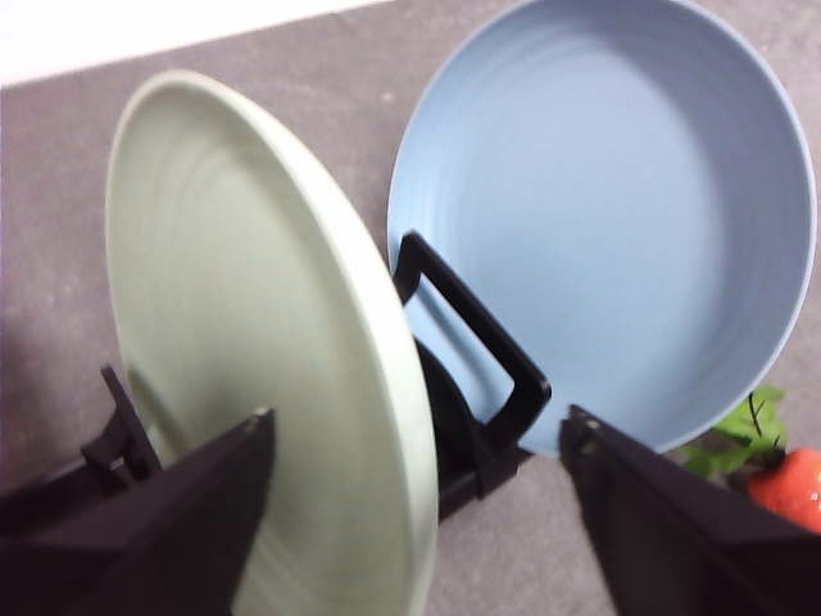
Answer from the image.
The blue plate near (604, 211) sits 17.5 cm from the gripper's fingertips.
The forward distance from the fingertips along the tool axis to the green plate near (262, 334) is 8.6 cm.
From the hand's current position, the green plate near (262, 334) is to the left.
